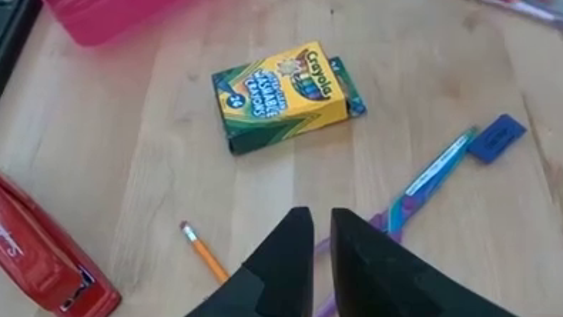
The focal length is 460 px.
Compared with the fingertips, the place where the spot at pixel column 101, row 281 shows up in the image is lower.
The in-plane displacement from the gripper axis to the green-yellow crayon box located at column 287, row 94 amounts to 1 cm to the left and 3 cm down.
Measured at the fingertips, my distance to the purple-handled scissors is 26 cm.
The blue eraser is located 29 cm from the end effector's fingertips.
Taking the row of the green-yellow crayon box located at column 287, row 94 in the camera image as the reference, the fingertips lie below it.
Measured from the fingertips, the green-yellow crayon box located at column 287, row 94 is 27 cm away.
